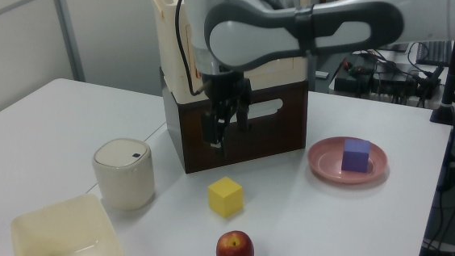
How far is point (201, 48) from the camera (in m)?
0.800
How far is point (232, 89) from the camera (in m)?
0.845
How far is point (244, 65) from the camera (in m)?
0.685
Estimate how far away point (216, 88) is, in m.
0.844
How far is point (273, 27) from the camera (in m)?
0.638
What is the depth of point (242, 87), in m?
0.859
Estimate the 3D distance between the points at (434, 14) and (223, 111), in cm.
38.5
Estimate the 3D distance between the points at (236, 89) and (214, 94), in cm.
3.8
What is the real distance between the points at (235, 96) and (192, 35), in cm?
12.9
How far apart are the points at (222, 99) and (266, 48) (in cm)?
21.2
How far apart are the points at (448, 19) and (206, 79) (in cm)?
38.8
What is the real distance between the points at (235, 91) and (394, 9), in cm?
32.1
